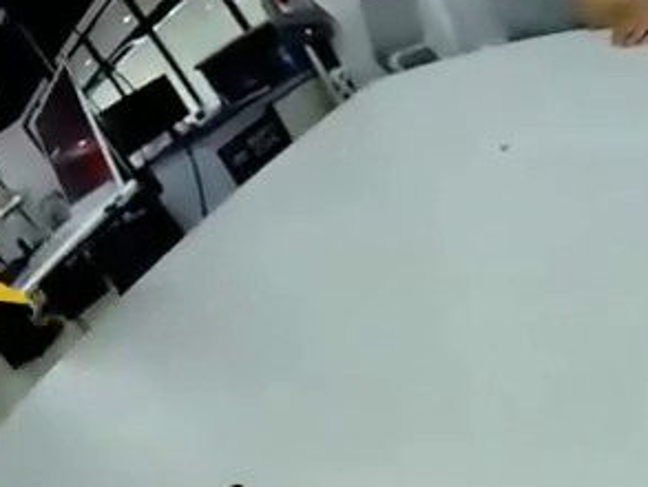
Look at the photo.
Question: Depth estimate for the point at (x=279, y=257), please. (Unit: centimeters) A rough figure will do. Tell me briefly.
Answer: From where the picture was taken, the point at (x=279, y=257) is about 47 cm away.

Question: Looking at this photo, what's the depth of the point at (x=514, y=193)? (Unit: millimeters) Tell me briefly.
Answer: The estimated depth of the point at (x=514, y=193) from the camera is 365 mm.

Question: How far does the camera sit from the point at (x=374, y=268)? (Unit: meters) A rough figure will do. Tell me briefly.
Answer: The point at (x=374, y=268) is at a depth of 0.37 m.

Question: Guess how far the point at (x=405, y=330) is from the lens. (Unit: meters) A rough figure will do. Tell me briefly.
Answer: The point at (x=405, y=330) is at a depth of 0.28 m.

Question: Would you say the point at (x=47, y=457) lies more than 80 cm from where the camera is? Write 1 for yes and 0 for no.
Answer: 0

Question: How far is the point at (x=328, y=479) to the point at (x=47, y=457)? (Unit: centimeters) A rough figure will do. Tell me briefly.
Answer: The distance from the point at (x=328, y=479) to the point at (x=47, y=457) is 30 cm.

